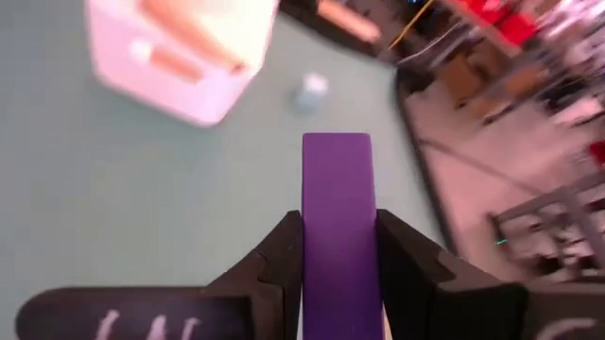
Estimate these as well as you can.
### Does pixel (156, 127) appear deeper in the image than pixel (487, 230)?
A: Yes B: No
B

### Where along the depth axis is pixel (492, 161), counting from the camera?
A: 5.5 m B: 2.9 m C: 10.3 m D: 19.4 m
B

### Compute the depth of pixel (472, 174) in camera coordinates.
A: 1.5 m B: 2.5 m
B

### Please tell me the depth of pixel (465, 42) as seen from the camera.
A: 6.3 m B: 1.4 m C: 3.0 m
C

### Report the point-to-point distance between pixel (487, 230) and pixel (156, 127).
A: 1.3 m B: 4.4 m C: 2.4 m D: 8.2 m
C

### Estimate how far from the lens pixel (94, 186) is.
A: 0.1 m B: 0.8 m C: 0.2 m D: 0.4 m
C

